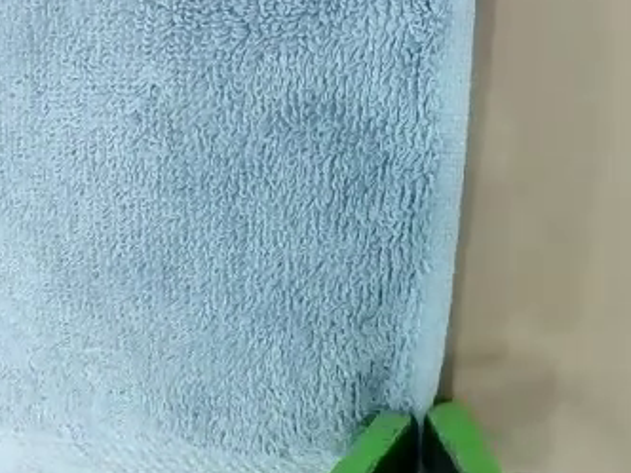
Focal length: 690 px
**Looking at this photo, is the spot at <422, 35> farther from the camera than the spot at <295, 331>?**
No

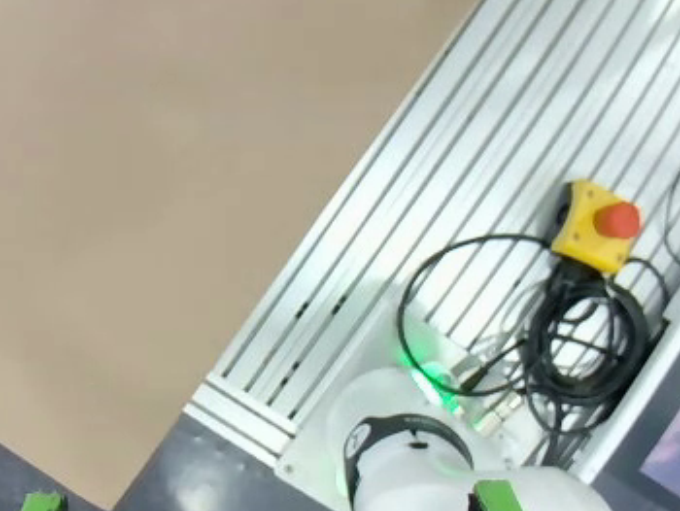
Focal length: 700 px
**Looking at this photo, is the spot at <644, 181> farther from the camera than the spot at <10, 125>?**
Yes

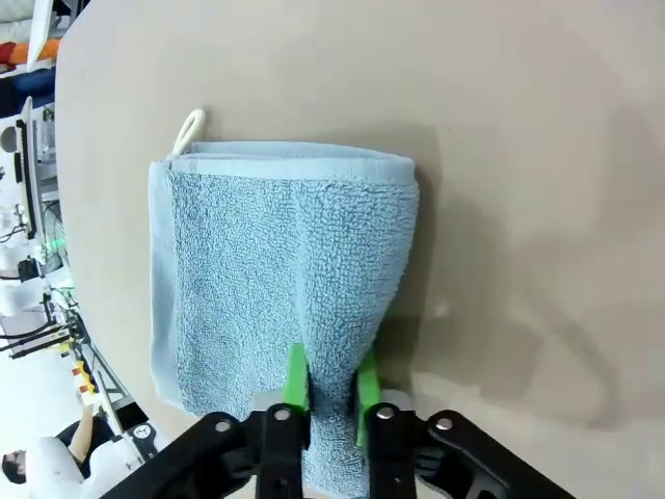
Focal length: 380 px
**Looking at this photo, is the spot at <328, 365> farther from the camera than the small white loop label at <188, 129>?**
No

